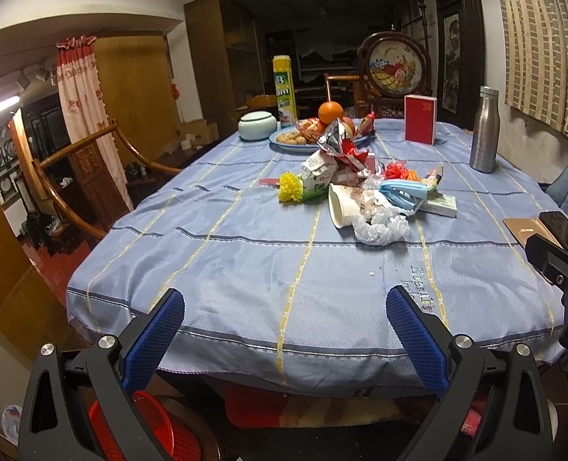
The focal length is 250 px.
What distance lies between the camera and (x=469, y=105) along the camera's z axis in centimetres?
129.5

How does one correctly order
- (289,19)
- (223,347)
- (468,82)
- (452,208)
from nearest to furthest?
(223,347)
(452,208)
(468,82)
(289,19)

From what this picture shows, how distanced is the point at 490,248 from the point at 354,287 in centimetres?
21.6

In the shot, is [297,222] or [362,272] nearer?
[362,272]

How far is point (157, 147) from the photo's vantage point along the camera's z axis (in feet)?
7.048

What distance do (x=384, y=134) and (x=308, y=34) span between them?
4811 mm

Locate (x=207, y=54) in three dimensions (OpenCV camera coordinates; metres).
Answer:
(-0.792, -1.792, 1.973)

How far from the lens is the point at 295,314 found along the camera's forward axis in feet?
0.745

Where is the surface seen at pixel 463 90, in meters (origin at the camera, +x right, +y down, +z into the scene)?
(1.351, -1.037, 1.259)

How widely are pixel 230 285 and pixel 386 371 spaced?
0.615 feet

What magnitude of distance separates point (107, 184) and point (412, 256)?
1239mm

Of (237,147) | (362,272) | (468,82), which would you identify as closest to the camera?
(362,272)

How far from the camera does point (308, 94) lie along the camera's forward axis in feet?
11.231

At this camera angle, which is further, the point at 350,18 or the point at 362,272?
the point at 350,18

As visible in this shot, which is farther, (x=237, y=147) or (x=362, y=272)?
(x=237, y=147)

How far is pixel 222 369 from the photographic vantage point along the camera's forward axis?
8.82 inches

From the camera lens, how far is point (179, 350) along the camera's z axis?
0.229 m

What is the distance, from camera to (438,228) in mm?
313

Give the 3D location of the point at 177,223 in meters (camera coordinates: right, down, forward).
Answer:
(-0.188, -0.011, 0.408)

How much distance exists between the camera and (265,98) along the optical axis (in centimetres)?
215.8

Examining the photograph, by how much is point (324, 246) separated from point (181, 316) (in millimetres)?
235

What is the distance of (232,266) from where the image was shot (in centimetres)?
30.6

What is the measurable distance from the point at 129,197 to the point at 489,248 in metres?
2.220
